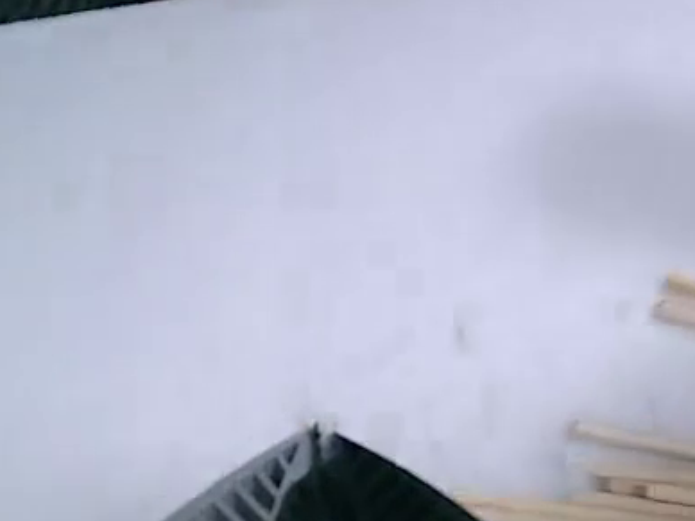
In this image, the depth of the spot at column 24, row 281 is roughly 34.5 cm.
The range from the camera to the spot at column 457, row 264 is 29.7 cm.
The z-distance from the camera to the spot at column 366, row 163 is 34.7 cm.
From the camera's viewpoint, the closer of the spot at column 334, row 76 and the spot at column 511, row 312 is the spot at column 511, row 312.
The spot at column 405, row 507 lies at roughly 11.3 cm from the camera.
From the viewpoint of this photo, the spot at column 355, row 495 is 11.7 cm away.
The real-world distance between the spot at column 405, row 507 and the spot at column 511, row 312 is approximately 17.2 cm.
